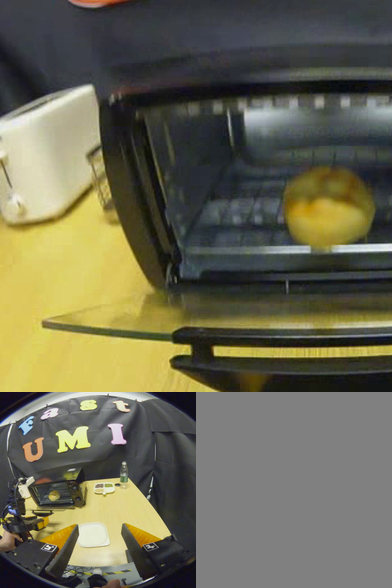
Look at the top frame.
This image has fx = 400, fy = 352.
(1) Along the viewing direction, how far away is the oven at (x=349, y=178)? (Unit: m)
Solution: About 0.253 m from the camera.
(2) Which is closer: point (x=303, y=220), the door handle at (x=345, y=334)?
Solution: The door handle at (x=345, y=334), by the look of it.
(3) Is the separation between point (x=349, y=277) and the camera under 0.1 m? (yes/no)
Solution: No
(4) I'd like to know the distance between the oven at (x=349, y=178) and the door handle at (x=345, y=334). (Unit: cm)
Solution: They're about 16.0 cm apart.
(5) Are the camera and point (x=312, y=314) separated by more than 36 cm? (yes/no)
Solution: No
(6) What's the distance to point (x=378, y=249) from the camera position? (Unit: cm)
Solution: It's roughly 25.3 cm from the lens.
